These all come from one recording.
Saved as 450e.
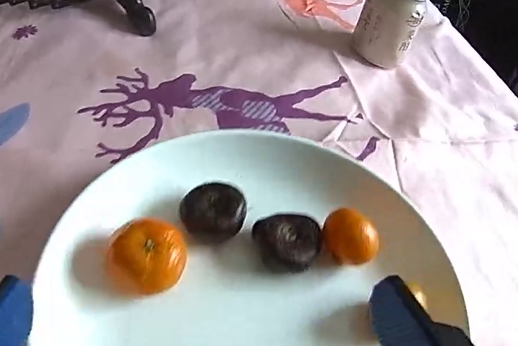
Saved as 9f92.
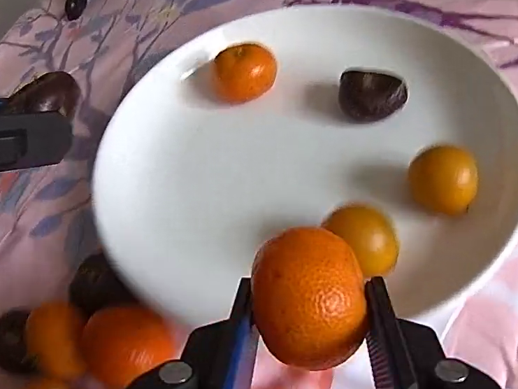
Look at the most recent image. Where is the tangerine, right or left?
left
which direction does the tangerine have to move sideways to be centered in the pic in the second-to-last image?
right
